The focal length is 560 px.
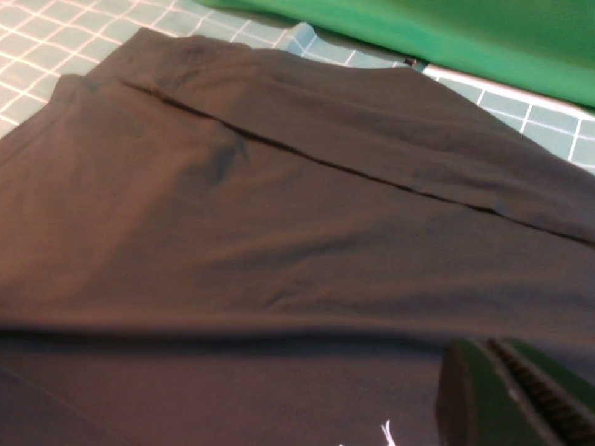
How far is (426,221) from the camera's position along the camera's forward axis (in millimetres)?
472

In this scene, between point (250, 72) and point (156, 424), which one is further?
point (250, 72)

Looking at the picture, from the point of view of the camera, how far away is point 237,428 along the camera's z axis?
0.362 meters

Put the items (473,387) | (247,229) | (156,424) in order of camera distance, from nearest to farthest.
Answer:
(473,387)
(156,424)
(247,229)

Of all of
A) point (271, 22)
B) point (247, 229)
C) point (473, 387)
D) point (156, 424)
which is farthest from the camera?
point (271, 22)

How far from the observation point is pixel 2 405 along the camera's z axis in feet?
1.218

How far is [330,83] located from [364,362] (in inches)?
11.92

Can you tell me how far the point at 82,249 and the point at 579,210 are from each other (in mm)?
408

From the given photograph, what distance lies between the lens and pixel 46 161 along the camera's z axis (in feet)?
1.698

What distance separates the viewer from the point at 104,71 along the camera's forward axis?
1.981 ft

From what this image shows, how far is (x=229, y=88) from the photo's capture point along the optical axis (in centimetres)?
57.2

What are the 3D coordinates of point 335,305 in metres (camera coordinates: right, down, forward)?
(0.028, 0.061, 0.419)

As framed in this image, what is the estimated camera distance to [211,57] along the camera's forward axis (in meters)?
0.610

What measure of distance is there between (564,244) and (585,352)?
9.6 cm

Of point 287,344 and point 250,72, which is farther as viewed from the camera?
point 250,72

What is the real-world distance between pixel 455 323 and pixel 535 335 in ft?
0.185

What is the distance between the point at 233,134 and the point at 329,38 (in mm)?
189

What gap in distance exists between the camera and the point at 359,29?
24.65 inches

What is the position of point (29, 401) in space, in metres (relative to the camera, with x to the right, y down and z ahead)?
(-0.180, 0.120, 0.372)

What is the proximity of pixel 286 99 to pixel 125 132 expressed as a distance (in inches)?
6.32

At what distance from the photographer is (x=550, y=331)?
40.9 centimetres

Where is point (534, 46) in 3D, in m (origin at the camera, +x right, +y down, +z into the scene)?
(0.238, -0.177, 0.578)

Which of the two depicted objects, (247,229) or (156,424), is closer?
(156,424)
